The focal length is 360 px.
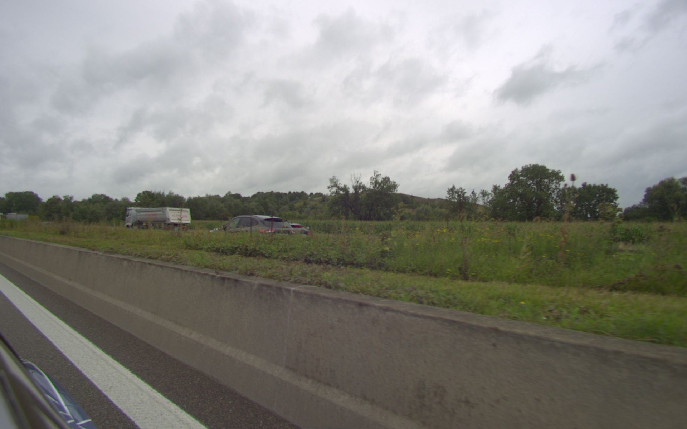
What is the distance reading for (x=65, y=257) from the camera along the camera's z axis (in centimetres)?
736

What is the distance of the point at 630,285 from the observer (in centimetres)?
273

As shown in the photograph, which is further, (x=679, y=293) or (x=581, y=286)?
(x=581, y=286)

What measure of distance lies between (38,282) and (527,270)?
10272mm

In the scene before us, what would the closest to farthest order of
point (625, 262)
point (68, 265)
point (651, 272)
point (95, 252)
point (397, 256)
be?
point (651, 272), point (625, 262), point (397, 256), point (95, 252), point (68, 265)

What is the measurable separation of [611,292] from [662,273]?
2.02 ft

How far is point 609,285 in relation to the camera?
282 centimetres

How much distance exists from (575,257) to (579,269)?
0.11 metres

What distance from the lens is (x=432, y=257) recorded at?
404 centimetres

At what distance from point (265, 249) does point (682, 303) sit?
15.9 ft

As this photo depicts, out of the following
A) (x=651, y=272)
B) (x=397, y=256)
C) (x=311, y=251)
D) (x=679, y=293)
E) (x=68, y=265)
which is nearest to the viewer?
(x=679, y=293)

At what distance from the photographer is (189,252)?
656 centimetres

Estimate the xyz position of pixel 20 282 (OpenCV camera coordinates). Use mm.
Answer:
(-7960, 1677, 8946)

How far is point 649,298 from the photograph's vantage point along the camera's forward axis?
233 centimetres

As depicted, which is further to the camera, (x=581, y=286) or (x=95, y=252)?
(x=95, y=252)

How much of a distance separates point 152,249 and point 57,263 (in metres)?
2.51

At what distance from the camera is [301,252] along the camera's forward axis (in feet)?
18.4

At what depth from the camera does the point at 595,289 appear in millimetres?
2703

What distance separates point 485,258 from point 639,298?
1486 mm

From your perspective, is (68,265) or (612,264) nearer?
(612,264)

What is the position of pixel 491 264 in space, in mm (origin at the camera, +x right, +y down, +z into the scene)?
(1601, 516, 3726)

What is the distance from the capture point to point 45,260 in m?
8.48

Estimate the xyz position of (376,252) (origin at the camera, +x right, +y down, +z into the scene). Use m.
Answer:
(0.50, 0.50, 4.63)
